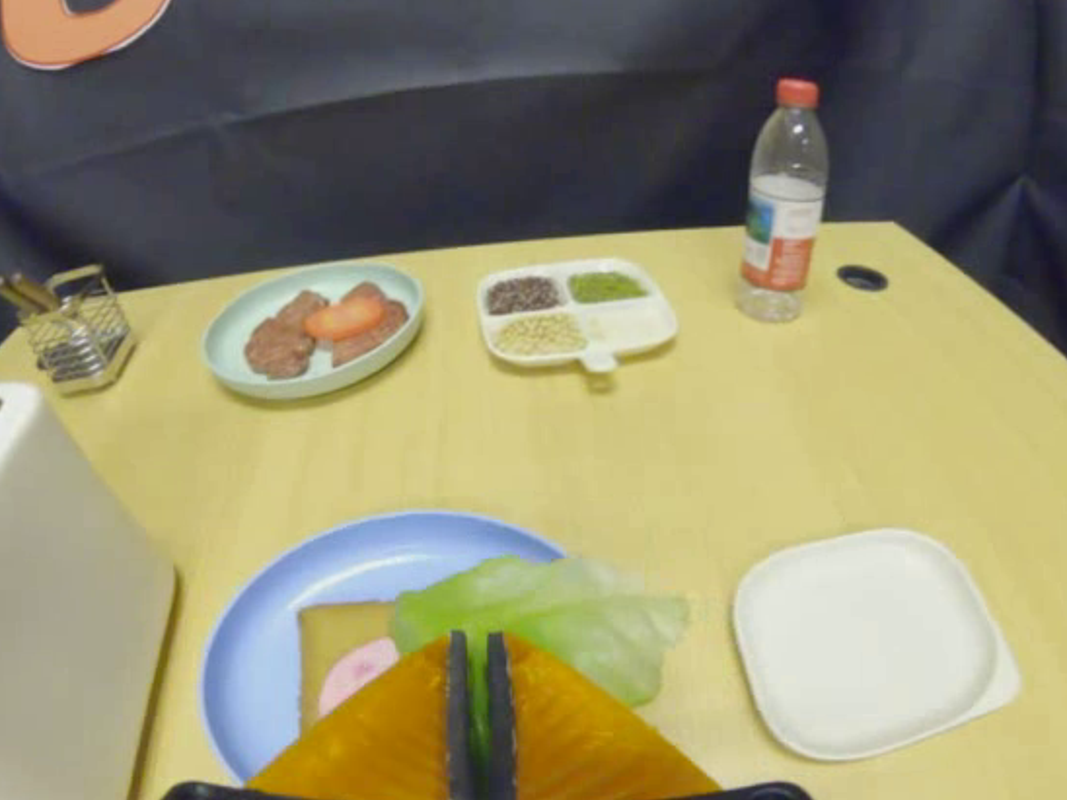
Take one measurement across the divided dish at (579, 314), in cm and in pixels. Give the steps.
Actual span ≈ 17.2 cm
Opposite edges: (478, 316), (676, 316)
Span in the image = 676 - 478 = 198 px
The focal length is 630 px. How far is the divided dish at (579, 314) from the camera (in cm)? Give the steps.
Depth = focal length * actual span / span in the image = 630 * 17.2 / 198 = 54.7 cm
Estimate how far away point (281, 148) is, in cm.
72.4
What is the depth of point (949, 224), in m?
0.81
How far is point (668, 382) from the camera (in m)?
0.47
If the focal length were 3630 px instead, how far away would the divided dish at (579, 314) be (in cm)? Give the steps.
Depth = focal length * actual span / span in the image = 3630 * 17.2 / 198 = 315.3 cm
